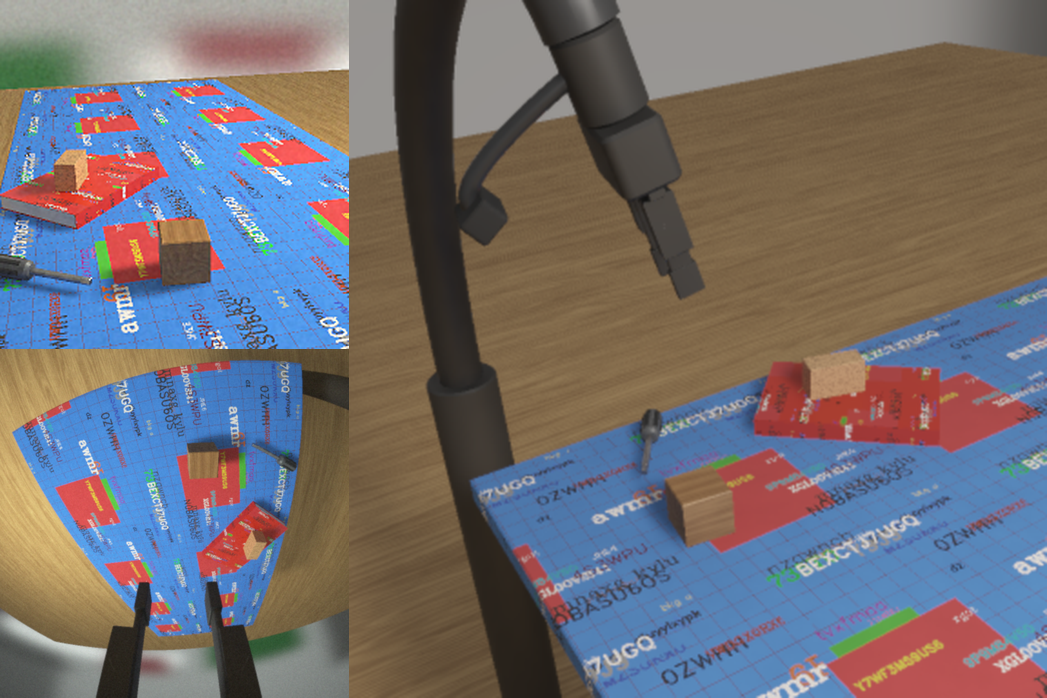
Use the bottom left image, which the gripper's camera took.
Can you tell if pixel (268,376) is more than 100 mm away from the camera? yep
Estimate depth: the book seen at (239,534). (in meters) about 0.482 m
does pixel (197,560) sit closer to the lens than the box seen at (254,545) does nope
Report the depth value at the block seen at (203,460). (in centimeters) about 32.0 cm
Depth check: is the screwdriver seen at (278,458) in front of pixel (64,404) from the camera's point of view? nope
